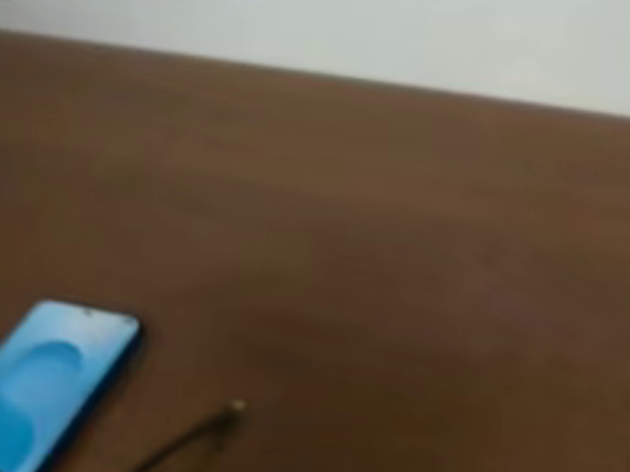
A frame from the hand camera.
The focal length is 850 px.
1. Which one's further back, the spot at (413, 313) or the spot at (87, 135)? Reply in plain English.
Between the spot at (87, 135) and the spot at (413, 313), the one that lies farther from the camera is the spot at (87, 135).
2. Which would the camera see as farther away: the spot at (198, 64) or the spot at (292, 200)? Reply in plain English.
Between the spot at (198, 64) and the spot at (292, 200), the more distant from the lens is the spot at (198, 64).
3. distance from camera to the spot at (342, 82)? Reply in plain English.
Relative to the camera, the spot at (342, 82) sits at a depth of 0.707 metres.
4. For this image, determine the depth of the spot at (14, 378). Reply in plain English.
The distance from the camera to the spot at (14, 378) is 0.499 metres.
